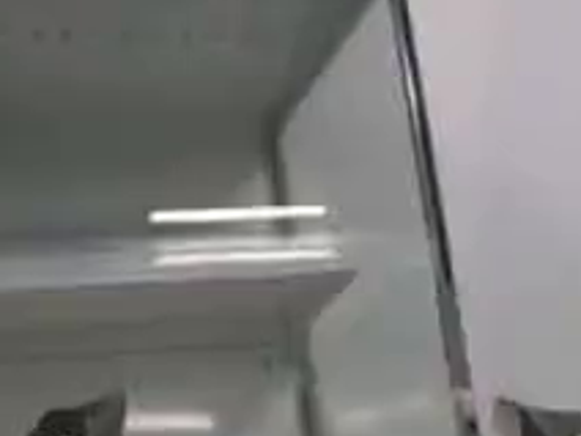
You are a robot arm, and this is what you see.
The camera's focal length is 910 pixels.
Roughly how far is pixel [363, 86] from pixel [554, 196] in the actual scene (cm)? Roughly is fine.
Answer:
86
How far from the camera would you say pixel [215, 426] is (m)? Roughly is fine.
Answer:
1.42
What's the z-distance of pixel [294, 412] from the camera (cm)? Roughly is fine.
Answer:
146
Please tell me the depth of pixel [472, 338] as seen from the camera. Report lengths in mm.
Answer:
1769
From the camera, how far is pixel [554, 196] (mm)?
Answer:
1932
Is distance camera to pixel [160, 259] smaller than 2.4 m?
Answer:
yes
